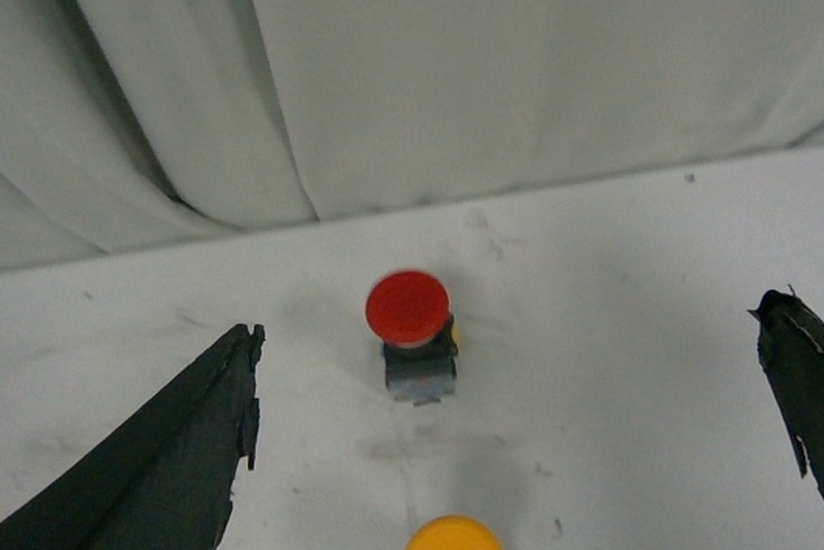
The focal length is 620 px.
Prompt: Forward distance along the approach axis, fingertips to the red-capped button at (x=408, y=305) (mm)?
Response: approximately 139 mm

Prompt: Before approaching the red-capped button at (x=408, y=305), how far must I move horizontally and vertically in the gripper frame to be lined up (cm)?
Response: left 2.0 cm / down 11.6 cm

